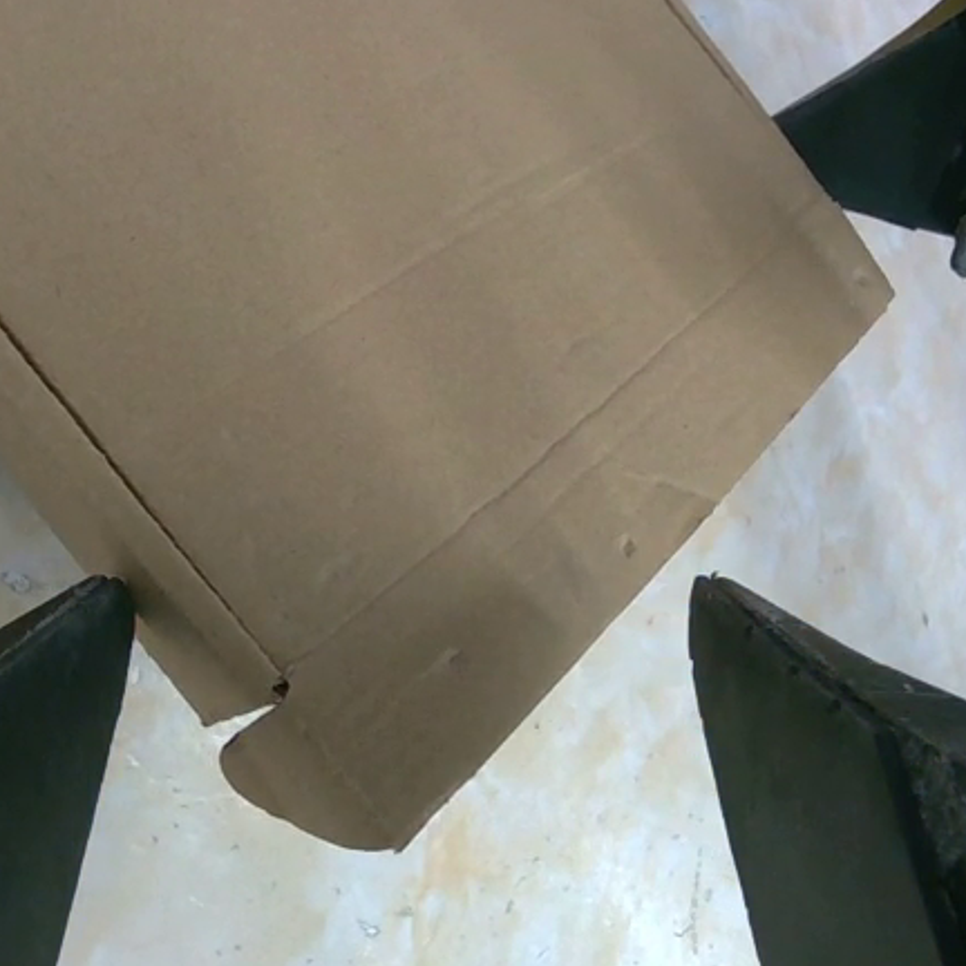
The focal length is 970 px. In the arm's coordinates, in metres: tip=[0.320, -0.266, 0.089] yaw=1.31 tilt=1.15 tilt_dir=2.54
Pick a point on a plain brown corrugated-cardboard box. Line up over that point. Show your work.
Plain brown corrugated-cardboard box: pixel (334, 233)
Where the gripper would land: (376, 605)
Gap right in the image ≈ -0.005 m
Gap up in the image ≈ 0.065 m
Image right, in the arm's axes = (cos(yaw), sin(yaw)) = (cos(1.31), sin(1.31)) = (0.258, 0.966)
Image up, in the arm's axes = (-sin(yaw), cos(yaw)) = (-0.966, 0.258)
Move = gap right * image right + gap up * image up = -0.005 * (0.258, 0.966) + 0.065 * (-0.966, 0.258) = (-0.064, 0.012) m
Goal = tip + move = (0.320, -0.266) + (-0.064, 0.012) = (0.256, -0.254) m
Length of the move = sqrt((-0.064)^2 + 0.012^2) = 0.065 m
Already lined up (within 0.02 m)? 0.065 >= 0.02, so no
